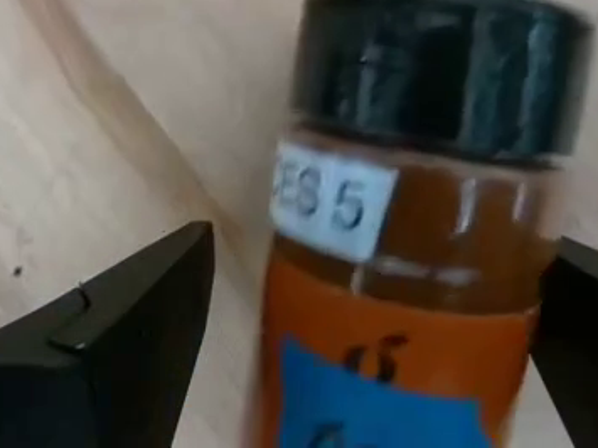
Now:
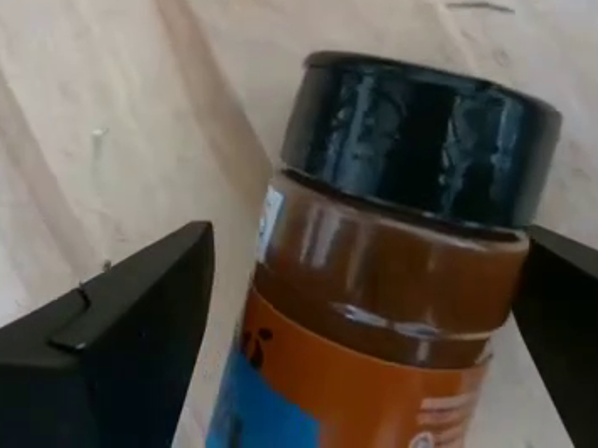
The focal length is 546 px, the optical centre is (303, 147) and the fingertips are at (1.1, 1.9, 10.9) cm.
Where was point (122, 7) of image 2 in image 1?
out of view
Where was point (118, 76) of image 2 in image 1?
out of view
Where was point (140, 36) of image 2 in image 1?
[1, 21]
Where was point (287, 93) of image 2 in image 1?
[170, 57]
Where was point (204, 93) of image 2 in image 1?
[82, 71]
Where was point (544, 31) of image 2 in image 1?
out of view
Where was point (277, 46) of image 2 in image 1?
[146, 6]
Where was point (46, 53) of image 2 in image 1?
out of view
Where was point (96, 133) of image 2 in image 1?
out of view
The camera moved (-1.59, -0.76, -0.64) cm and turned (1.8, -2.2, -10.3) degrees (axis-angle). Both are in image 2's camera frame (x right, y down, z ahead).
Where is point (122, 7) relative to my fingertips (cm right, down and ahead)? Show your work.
Match in image 1: out of view, so can't triangulate
Estimated depth ≈ 11.8 cm
Right of the camera = (x - centre x) × depth / focal length = (122 - 303) × 11.8 / 546 = -3.9 cm
Down from the camera = (y - centre y) × depth / focal length = (7 - 147) × 11.8 / 546 = -3.0 cm
Offset = (right, down, depth) - fingertips = (-3.9, -3.0, 11.8) - (1.1, 1.9, 10.9) = (-5.0, -4.9, 0.9) cm
Between the fingers? no
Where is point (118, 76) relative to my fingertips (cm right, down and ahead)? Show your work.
Match in image 1: out of view, so can't triangulate
Estimated depth ≈ 11.9 cm
Right of the camera = (x - centre x) × depth / focal length = (118 - 303) × 11.9 / 546 = -4.0 cm
Down from the camera = (y - centre y) × depth / focal length = (76 - 147) × 11.9 / 546 = -1.5 cm
Offset = (right, down, depth) - fingertips = (-4.0, -1.5, 11.9) - (1.1, 1.9, 10.9) = (-5.1, -3.4, 1.0) cm
Between the fingers? no
